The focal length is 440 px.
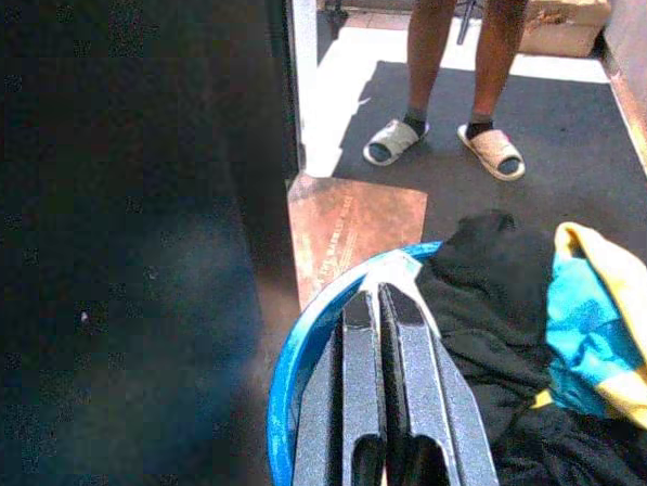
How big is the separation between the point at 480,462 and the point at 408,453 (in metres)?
0.01

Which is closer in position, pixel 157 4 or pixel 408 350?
pixel 408 350

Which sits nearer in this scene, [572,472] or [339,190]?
[572,472]

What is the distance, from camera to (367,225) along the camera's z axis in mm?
1117

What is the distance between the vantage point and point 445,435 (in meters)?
0.07

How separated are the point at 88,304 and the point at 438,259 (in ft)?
0.90

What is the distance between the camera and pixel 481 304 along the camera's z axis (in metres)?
0.34

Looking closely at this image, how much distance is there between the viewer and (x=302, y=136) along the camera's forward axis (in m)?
1.22

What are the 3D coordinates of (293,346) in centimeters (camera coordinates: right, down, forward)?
(-2.2, 7.6, 32.2)

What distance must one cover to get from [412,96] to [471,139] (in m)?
0.22

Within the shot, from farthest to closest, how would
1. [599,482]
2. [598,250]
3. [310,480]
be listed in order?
[598,250] > [599,482] > [310,480]

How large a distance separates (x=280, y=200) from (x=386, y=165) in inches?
37.05

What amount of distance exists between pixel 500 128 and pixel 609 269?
3.933 ft

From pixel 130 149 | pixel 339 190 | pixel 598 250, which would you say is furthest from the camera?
pixel 339 190

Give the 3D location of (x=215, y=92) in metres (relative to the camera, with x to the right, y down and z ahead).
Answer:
(-0.057, -0.078, 0.232)

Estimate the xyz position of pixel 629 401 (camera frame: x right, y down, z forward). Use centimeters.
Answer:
(21.2, 11.0, 30.7)

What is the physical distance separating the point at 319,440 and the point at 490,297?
299 millimetres

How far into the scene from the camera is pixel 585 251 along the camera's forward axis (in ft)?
1.16

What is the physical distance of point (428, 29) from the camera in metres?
1.11

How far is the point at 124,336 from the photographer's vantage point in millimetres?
180

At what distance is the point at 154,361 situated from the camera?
0.21 metres

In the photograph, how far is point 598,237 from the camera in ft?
1.18

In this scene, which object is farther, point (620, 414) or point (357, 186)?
point (357, 186)
